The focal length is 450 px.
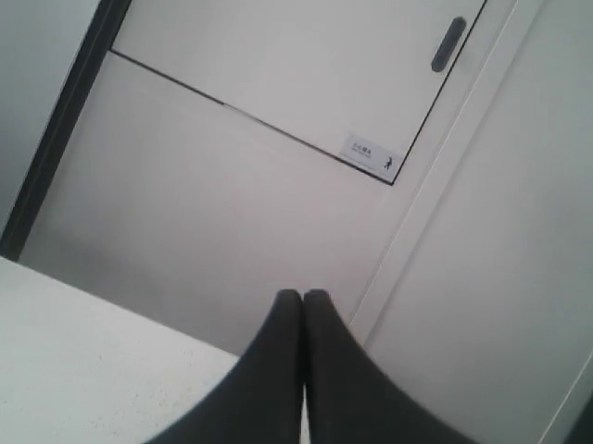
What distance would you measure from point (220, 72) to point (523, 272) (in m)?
0.843

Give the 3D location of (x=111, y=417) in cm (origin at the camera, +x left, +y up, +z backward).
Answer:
(20.2, -23.8, -50.7)

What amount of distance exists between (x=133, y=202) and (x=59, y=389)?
614 millimetres

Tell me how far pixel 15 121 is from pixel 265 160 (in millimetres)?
573

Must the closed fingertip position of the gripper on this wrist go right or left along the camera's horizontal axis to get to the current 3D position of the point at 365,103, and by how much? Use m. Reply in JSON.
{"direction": "right", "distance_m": 0.159}

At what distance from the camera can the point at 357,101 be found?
1.051 metres

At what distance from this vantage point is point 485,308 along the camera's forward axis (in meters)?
1.087

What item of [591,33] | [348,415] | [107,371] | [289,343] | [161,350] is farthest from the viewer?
[591,33]

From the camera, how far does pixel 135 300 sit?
43.18 inches

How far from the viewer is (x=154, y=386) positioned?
23.38 inches

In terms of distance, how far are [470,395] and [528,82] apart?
2.450ft

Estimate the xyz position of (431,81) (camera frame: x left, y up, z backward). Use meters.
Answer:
(-0.310, 0.274, -1.046)

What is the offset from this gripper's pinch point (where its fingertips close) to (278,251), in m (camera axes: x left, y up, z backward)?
(0.042, -0.086, -0.963)

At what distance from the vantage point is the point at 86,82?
105.8 cm

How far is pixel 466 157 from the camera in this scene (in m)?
1.057

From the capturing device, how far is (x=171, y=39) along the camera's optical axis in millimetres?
1047

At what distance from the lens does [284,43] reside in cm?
104.2

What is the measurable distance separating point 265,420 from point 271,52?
3.443 ft

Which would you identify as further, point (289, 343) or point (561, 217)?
point (561, 217)

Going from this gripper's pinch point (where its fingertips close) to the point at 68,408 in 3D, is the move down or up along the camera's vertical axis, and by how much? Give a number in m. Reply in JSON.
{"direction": "down", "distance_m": 0.189}

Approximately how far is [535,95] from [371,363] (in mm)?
1130

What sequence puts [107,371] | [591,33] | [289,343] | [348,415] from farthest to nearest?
1. [591,33]
2. [107,371]
3. [289,343]
4. [348,415]

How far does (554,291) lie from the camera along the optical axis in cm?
108.3

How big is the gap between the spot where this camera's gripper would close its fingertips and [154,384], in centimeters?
55.3

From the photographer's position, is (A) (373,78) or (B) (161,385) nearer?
(B) (161,385)

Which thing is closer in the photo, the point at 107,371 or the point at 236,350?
the point at 107,371

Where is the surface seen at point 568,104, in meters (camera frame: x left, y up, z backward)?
(-0.618, 0.221, -1.043)
